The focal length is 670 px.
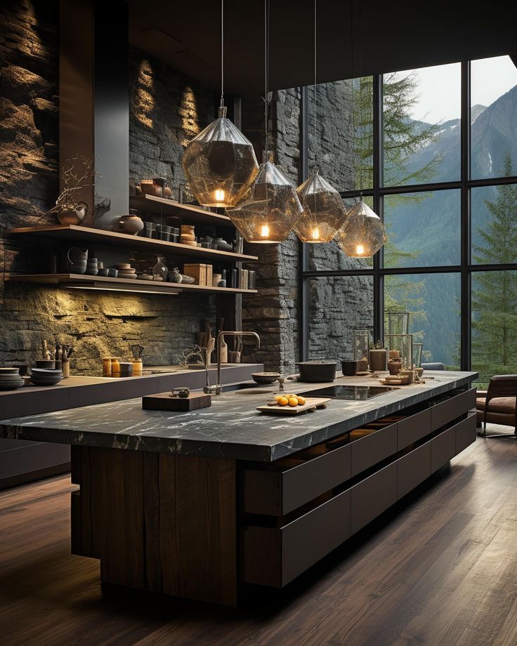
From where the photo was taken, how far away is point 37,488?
465 centimetres

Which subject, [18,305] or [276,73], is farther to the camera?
[276,73]

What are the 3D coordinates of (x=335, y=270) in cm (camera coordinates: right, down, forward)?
(101, -69, 880)

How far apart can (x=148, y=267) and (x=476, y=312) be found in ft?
13.1

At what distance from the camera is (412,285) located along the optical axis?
27.8ft

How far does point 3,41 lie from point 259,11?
6.95 feet

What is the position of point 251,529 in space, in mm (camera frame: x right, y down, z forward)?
(-29, 805, 2619)

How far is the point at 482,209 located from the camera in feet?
26.6

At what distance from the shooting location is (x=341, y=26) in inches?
237

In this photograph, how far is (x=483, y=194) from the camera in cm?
809

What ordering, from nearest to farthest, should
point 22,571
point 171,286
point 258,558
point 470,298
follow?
1. point 258,558
2. point 22,571
3. point 171,286
4. point 470,298

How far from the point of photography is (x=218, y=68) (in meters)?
7.29

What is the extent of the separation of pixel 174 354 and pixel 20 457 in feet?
9.34

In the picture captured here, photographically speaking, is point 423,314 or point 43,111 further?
point 423,314

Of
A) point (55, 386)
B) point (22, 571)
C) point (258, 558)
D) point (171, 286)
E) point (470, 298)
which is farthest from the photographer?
point (470, 298)

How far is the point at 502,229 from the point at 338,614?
20.8 ft

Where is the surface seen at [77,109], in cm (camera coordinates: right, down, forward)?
(-150, -178, 557)

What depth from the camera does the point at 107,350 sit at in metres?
6.20

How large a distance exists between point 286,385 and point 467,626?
2.27m

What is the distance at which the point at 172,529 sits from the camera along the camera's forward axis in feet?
9.06

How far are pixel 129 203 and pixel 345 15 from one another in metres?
2.57

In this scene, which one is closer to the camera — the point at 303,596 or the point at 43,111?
the point at 303,596

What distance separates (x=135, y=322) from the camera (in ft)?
21.8
